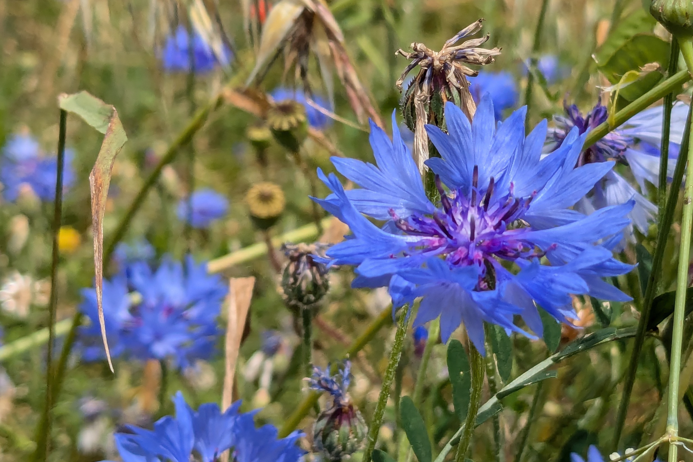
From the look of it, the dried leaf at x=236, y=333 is 284 mm from the camera.
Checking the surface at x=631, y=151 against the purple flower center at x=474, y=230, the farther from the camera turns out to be the surface at x=631, y=151.
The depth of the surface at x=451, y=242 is 208 mm.
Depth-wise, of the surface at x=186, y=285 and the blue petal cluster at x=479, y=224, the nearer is the blue petal cluster at x=479, y=224.
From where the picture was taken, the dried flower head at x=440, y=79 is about 208 mm away.
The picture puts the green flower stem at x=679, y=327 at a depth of 195 mm.
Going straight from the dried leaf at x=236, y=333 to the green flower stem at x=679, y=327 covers 117 mm.
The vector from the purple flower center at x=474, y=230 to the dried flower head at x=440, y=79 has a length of 22 mm.
